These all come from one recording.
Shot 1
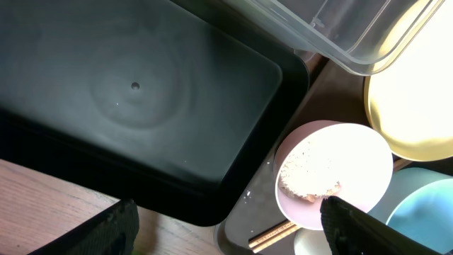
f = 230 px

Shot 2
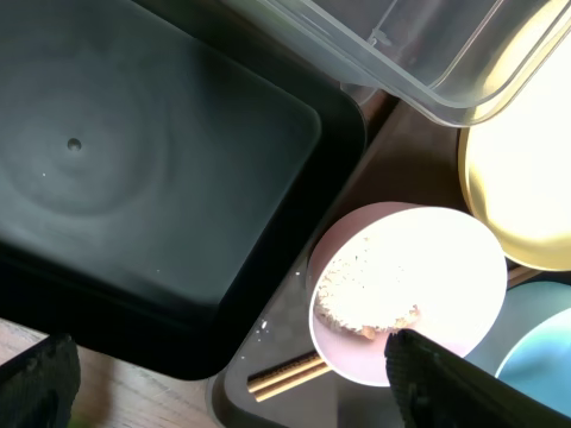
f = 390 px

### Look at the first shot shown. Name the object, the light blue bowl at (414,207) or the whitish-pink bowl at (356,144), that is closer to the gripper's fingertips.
The whitish-pink bowl.

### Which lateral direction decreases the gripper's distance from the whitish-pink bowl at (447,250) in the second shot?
Right.

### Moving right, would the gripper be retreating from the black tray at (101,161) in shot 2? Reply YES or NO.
YES.

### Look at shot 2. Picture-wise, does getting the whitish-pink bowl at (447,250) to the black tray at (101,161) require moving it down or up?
Up.

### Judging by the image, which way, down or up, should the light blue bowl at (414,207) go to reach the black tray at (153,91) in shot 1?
Up.

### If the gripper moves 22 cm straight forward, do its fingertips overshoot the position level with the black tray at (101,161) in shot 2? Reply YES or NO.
YES.

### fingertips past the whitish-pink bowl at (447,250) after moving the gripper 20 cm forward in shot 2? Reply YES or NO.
YES.

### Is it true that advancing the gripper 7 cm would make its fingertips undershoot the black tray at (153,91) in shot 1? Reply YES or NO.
YES.

